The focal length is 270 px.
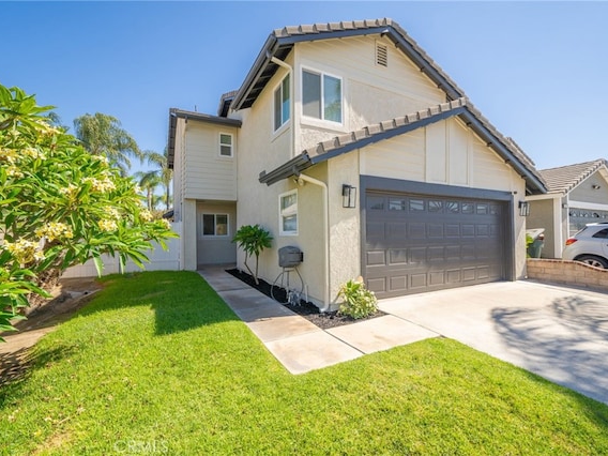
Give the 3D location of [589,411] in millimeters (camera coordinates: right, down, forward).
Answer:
(2943, 1893, 2846)

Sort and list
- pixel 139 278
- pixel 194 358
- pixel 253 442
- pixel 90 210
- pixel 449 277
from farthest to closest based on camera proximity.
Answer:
pixel 139 278 > pixel 449 277 > pixel 194 358 > pixel 90 210 > pixel 253 442

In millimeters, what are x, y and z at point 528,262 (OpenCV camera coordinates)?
(7987, 1235, 9805)

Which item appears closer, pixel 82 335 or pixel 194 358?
pixel 194 358

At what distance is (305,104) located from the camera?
7.00m

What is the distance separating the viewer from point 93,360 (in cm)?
398

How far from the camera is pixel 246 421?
8.95 ft

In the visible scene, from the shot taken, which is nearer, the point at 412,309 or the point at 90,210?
the point at 90,210

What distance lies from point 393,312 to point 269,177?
14.9 ft

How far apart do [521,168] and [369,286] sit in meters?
6.91

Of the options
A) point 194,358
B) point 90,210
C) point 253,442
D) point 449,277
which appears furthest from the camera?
point 449,277

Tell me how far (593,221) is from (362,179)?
17.1 metres

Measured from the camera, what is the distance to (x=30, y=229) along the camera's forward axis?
11.4ft

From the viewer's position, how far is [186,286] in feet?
28.7

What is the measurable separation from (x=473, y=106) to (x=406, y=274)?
5.21 m

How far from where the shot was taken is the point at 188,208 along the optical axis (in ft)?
41.8

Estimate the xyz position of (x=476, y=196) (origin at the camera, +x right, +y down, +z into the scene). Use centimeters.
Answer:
(541, -99, 860)

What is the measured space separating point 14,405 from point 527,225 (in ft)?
62.5

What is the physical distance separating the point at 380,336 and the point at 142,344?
4.00m

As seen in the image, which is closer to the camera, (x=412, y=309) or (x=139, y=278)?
(x=412, y=309)

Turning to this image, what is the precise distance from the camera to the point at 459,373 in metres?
3.49

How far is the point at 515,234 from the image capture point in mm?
9416

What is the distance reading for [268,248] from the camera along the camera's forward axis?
939 cm
